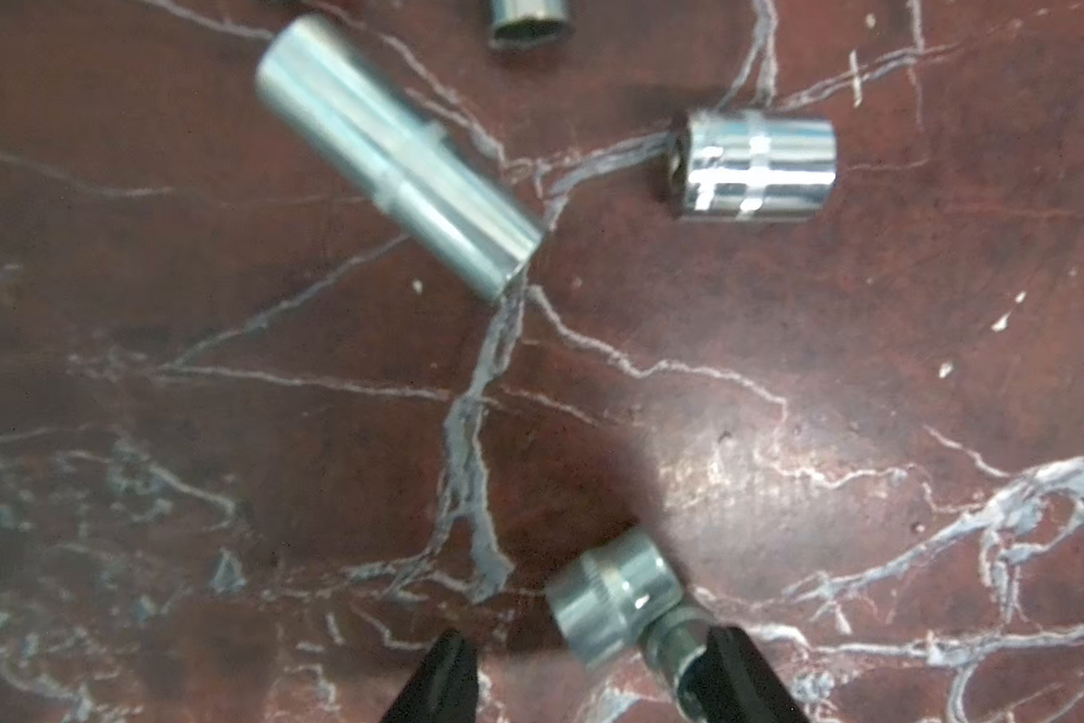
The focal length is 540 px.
Sliding the silver socket near (325, 89) straight sideways in the image until it meets the smaller socket near (620, 585), which direction would it travel: left or right?
Answer:
Right.
Seen from the camera, does reaching the smaller socket near (620, 585) from its right put the hand between the silver socket near (325, 89) and the smaller socket near (620, 585)?
Answer:
No.
